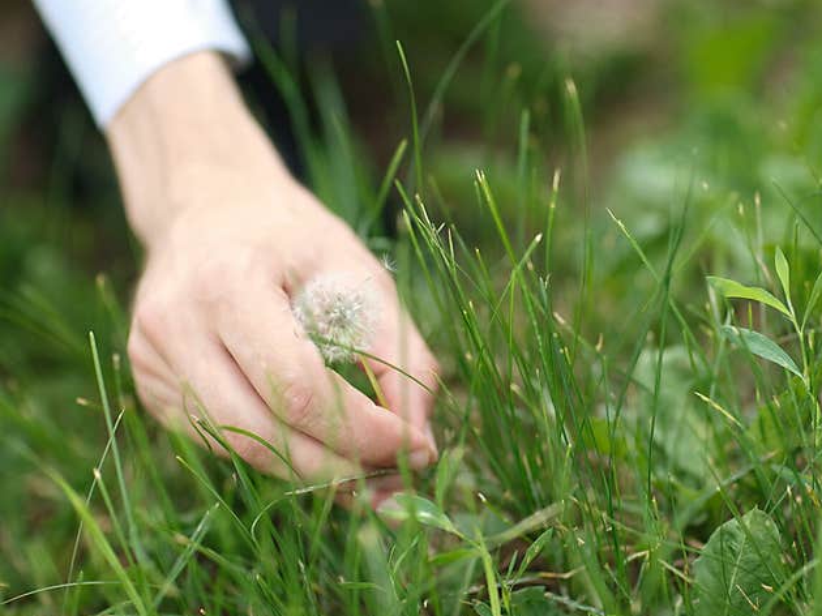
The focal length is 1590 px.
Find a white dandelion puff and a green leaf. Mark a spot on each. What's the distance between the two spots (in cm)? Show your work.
White dandelion puff: pixel (338, 315), depth ≈ 54.2 cm
Green leaf: pixel (736, 581), depth ≈ 54.0 cm
Gap in the image plane ≈ 16.3 cm
Depth gap = 54.2 − 54.0 = 0.2 cm
Straight-line distance = √(gap in the image plane² + depth gap²) = √(16.3² + 0.2²) = 16.3 cm
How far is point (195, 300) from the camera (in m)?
0.547
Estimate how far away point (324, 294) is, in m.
0.545
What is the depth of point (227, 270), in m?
0.546
